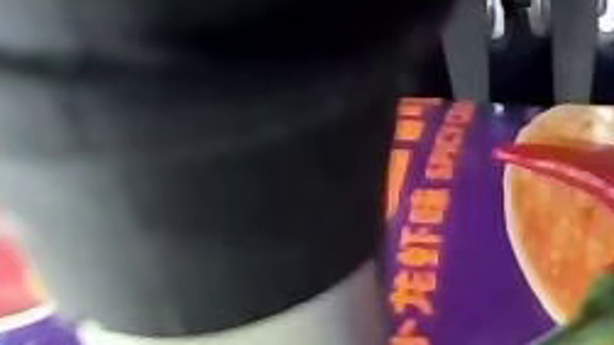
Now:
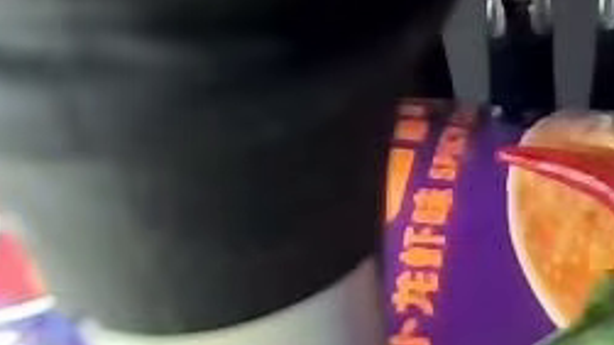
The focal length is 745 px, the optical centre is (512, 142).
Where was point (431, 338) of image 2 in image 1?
moved
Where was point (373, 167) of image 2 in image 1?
on the gripper
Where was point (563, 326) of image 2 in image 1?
moved
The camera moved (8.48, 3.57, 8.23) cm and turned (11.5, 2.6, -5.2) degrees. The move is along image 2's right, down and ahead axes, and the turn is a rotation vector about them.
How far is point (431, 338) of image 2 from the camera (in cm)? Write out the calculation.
Match in image 1: it moved, so can't triangulate
Estimated depth ≈ 8.8 cm
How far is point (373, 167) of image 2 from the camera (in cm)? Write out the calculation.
Match in image 1: it moves with the camera, so can't triangulate
Estimated depth ≈ 6.0 cm
